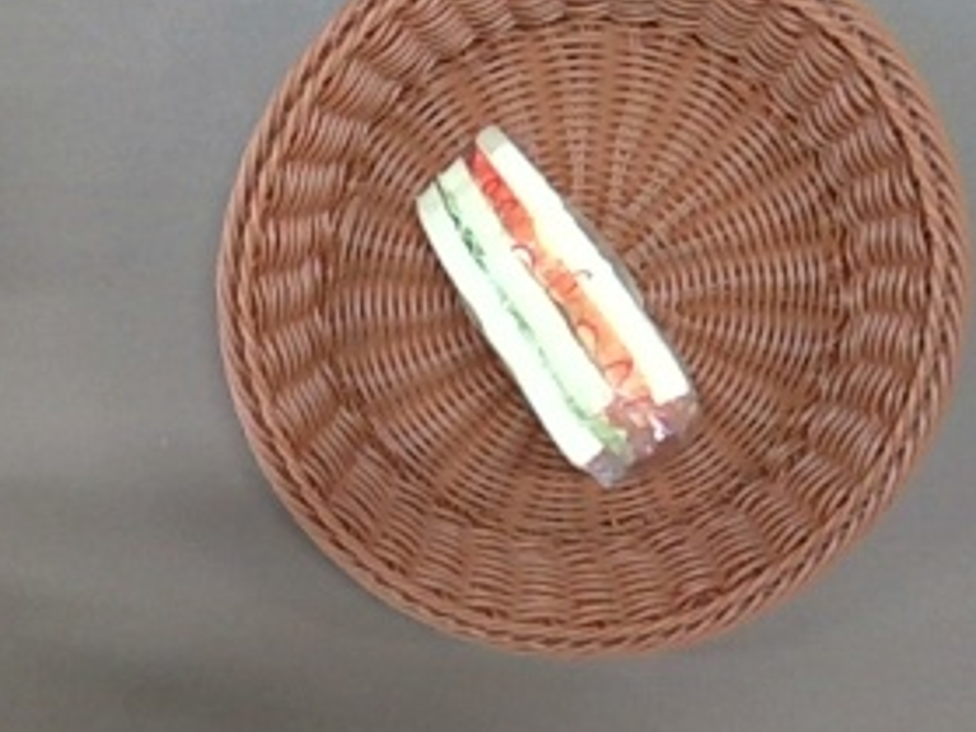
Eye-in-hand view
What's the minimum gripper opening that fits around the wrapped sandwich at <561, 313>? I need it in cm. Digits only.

5.3

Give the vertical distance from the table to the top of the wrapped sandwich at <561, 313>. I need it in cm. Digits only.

12.9

